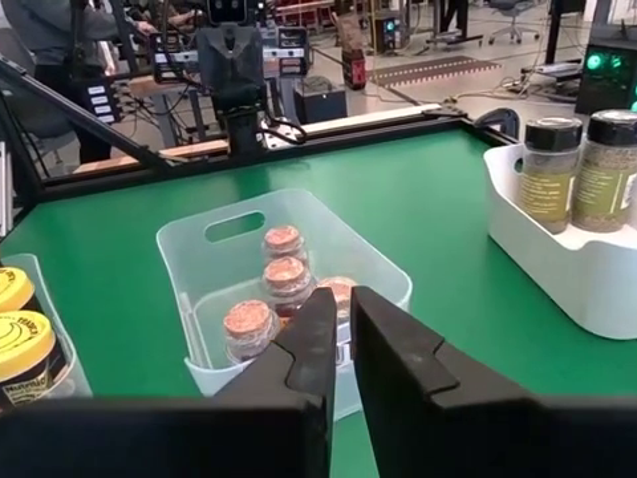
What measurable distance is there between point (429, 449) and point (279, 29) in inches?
20.76

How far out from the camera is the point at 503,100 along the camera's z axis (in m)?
3.867

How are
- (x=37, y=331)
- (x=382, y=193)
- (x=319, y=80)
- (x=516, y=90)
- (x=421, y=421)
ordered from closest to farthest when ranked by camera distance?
(x=421, y=421)
(x=37, y=331)
(x=382, y=193)
(x=319, y=80)
(x=516, y=90)

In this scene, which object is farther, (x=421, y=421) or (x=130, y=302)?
(x=130, y=302)

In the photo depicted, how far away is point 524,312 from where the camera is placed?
0.347 m

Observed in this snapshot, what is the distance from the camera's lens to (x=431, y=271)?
406 mm

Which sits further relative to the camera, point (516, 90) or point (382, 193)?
point (516, 90)

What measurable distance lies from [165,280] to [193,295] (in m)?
0.059

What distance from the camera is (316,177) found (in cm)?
64.3

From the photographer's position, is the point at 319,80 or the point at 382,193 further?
the point at 319,80

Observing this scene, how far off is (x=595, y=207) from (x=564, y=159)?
0.062 meters

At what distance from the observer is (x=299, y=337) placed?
0.080 metres

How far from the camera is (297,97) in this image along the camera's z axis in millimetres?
2415

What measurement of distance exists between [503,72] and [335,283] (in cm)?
499.2

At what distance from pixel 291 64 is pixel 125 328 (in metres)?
0.357

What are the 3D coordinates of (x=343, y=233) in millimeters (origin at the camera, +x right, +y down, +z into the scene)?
(18, -5, 337)

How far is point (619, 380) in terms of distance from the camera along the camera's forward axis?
0.285 m

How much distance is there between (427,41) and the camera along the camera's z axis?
5.236 m

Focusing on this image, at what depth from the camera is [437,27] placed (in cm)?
504.1

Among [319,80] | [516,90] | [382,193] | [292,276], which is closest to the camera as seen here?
[292,276]

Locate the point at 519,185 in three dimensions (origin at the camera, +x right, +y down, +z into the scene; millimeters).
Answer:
(193, -52, 426)

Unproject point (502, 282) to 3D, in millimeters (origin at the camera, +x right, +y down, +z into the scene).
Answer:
(158, 37, 382)

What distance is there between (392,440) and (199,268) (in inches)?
13.76
